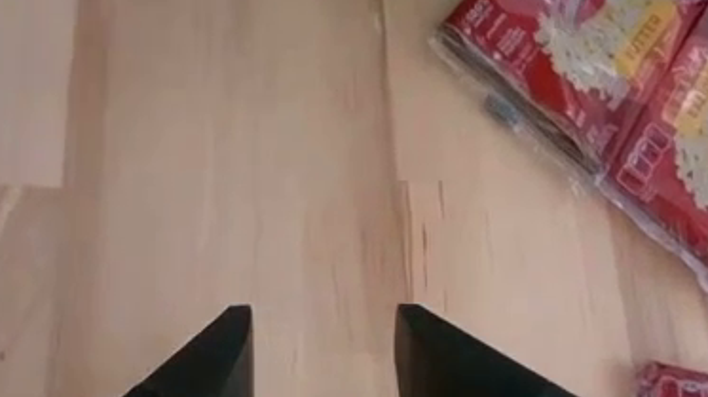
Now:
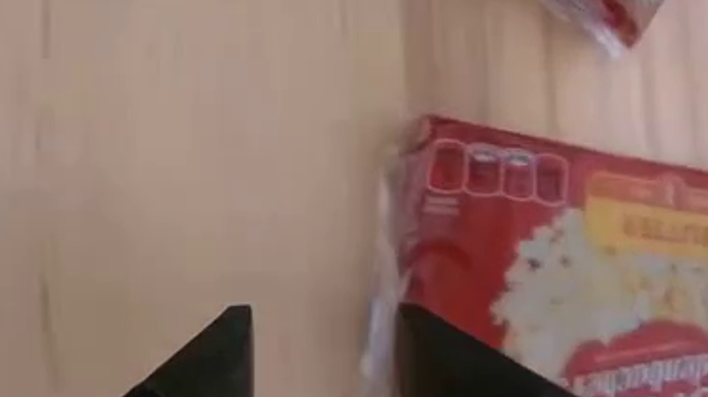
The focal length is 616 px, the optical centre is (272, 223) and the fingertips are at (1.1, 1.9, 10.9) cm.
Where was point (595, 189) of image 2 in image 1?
out of view
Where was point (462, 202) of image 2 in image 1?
out of view
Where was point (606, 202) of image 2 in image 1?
out of view
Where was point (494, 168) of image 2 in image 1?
[697, 395]
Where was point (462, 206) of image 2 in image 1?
out of view
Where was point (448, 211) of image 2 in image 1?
out of view
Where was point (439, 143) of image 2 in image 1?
[663, 379]
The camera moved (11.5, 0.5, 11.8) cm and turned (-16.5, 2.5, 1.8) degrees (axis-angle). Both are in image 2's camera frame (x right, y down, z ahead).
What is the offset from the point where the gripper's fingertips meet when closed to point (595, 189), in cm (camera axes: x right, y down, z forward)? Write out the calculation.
Match in image 1: out of view, so can't triangulate
Estimated depth: about 17.4 cm
Right of the camera = (x - centre x) * depth / focal length = (595 - 272) * 17.4 / 616 = 9.1 cm
Down from the camera = (y - centre y) * depth / focal length = (189 - 223) * 17.4 / 616 = -1.0 cm
From the fingertips = (right, down, depth) - fingertips = (9.1, -1.0, 17.4) - (1.1, 1.9, 10.9) = (8.0, -2.9, 6.5) cm
Would the fingertips close on that exact spot? no
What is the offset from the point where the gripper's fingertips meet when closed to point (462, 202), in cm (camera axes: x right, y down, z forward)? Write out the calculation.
Match in image 1: out of view, so can't triangulate
Estimated depth: about 16.2 cm
Right of the camera = (x - centre x) * depth / focal length = (462 - 272) * 16.2 / 616 = 5.0 cm
Down from the camera = (y - centre y) * depth / focal length = (202 - 223) * 16.2 / 616 = -0.6 cm
From the fingertips = (right, down, depth) - fingertips = (5.0, -0.6, 16.2) - (1.1, 1.9, 10.9) = (3.9, -2.5, 5.3) cm
Would the fingertips close on that exact spot? no
